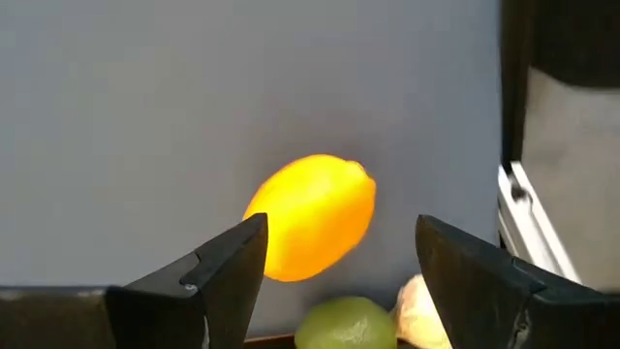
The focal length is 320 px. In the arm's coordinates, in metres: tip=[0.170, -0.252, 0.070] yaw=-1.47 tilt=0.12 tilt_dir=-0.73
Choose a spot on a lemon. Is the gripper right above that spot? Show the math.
Lemon: pixel (313, 215)
Going straight down, the gripper lands at: (332, 210)
Offset right in the picture ≈ -0.008 m
Offset up in the picture ≈ -0.002 m
Picture right, in the arm's axes = (cos(yaw), sin(yaw)) = (cos(-1.47), sin(-1.47)) = (0.101, -0.995)
Picture up, in the arm's axes = (-sin(yaw), cos(yaw)) = (0.995, 0.101)
Move = offset right × picture right + offset up × picture up = -0.008 × (0.101, -0.995) + (-0.002) × (0.995, 0.101) = (-0.003, 0.008) m
Target = tip + move = (0.170, -0.252) + (-0.003, 0.008) = (0.167, -0.244) m
Distance to move = √((-0.003)² + 0.008²) = 0.009 m
Lined up (within 0.02 m)? 0.009 < 0.02, so yes
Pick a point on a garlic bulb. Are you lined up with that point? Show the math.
Garlic bulb: pixel (423, 312)
Going straight down, the gripper lands at: (332, 210)
Offset right in the picture ≈ 0.052 m
Offset up in the picture ≈ -0.068 m
Picture right, in the arm's axes = (cos(yaw), sin(yaw)) = (cos(-1.47), sin(-1.47)) = (0.101, -0.995)
Picture up, in the arm's axes = (-sin(yaw), cos(yaw)) = (0.995, 0.101)
Move = offset right × picture right + offset up × picture up = 0.052 × (0.101, -0.995) + (-0.068) × (0.995, 0.101) = (-0.062, -0.059) m
Target = tip + move = (0.170, -0.252) + (-0.062, -0.059) = (0.108, -0.311) m
Distance to move = √((-0.062)² + (-0.059)²) = 0.086 m
Lined up (within 0.02 m)? 0.086 ≥ 0.02, so no
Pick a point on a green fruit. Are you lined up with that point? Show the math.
Green fruit: pixel (347, 323)
Going straight down, the gripper lands at: (332, 210)
Offset right in the picture ≈ 0.013 m
Offset up in the picture ≈ -0.079 m
Picture right, in the arm's axes = (cos(yaw), sin(yaw)) = (cos(-1.47), sin(-1.47)) = (0.101, -0.995)
Picture up, in the arm's axes = (-sin(yaw), cos(yaw)) = (0.995, 0.101)
Move = offset right × picture right + offset up × picture up = 0.013 × (0.101, -0.995) + (-0.079) × (0.995, 0.101) = (-0.077, -0.021) m
Target = tip + move = (0.170, -0.252) + (-0.077, -0.021) = (0.093, -0.273) m
Distance to move = √((-0.077)² + (-0.021)²) = 0.080 m
Lined up (within 0.02 m)? 0.080 ≥ 0.02, so no
